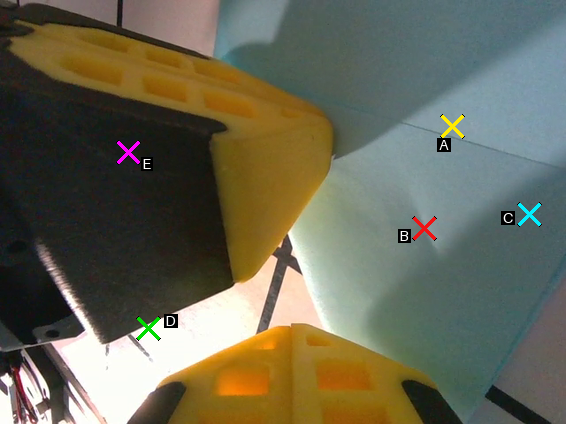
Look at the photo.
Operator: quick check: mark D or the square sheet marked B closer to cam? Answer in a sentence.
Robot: The nearer to the camera, of mark D and the square sheet marked B, is the square sheet marked B.
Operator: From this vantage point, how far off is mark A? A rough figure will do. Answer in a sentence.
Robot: From the viewpoint of this photo, mark A is 0.07 m away.
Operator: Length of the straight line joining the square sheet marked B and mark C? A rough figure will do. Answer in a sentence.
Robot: The square sheet marked B and mark C are 0.02 m apart.
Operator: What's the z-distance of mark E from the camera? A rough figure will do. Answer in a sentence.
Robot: The photo places mark E at a depth of 0.05 m.
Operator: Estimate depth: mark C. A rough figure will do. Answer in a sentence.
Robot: From where the picture was taken, mark C is about 0.07 m away.
